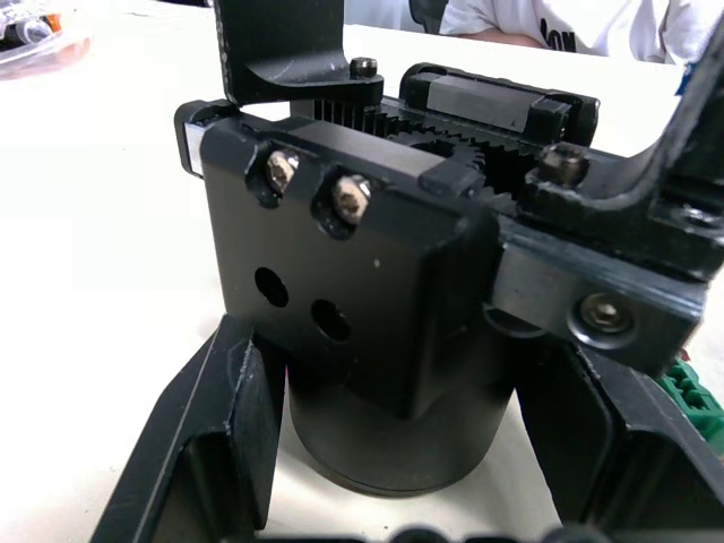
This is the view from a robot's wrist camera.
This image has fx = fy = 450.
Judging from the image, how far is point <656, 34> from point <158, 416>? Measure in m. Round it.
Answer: That's roughly 0.85 meters.
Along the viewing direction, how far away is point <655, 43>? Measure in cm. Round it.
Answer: 66 centimeters.
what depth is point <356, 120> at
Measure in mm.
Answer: I'd estimate 72 millimeters.
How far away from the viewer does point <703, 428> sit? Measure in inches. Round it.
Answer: Around 3 inches.
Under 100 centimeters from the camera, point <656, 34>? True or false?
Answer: true
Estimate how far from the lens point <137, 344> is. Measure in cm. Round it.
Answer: Roughly 11 centimeters.
